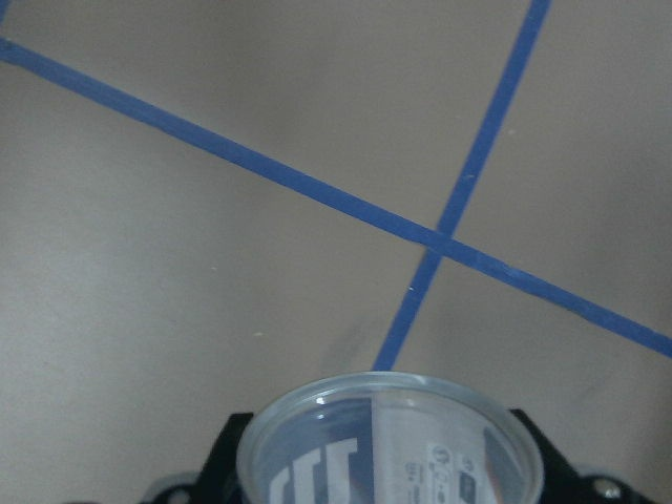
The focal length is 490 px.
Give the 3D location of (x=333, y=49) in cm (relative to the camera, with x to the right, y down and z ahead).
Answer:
(-0.2, -10.2, 24.4)

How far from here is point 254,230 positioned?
0.249 metres

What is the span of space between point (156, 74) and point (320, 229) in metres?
0.111

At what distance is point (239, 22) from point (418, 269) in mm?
153

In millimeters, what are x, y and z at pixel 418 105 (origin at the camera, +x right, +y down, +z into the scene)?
(41, -76, 249)

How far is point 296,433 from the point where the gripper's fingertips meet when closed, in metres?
0.043

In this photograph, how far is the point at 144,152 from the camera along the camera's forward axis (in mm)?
243

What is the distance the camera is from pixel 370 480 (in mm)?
175

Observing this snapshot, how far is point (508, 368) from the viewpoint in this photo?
26.5 cm

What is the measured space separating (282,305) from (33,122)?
0.499ft

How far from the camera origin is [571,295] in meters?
0.264

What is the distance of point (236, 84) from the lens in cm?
24.3

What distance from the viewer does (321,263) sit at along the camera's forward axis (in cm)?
25.3

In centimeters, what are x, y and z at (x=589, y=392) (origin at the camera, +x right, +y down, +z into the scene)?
(14.0, 7.7, 26.9)

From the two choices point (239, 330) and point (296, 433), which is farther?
point (239, 330)

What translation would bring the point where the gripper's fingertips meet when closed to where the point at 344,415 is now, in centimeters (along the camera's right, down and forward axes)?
(-0.9, 0.5, 2.9)

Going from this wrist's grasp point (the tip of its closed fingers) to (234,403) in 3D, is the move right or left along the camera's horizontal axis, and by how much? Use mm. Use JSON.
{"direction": "left", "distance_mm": 66}

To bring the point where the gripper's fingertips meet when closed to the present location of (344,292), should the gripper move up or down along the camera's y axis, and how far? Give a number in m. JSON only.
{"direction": "up", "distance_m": 0.037}

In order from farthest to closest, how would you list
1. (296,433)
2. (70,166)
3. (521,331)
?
(521,331) > (70,166) > (296,433)

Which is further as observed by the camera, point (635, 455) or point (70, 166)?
point (635, 455)

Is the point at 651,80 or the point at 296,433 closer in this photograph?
the point at 296,433

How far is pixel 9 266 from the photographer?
9.56 inches

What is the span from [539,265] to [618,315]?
0.054 meters

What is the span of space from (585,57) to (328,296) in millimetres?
183

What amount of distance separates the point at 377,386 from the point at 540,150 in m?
0.152

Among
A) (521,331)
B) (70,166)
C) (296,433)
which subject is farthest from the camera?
(521,331)

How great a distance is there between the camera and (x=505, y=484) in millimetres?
144
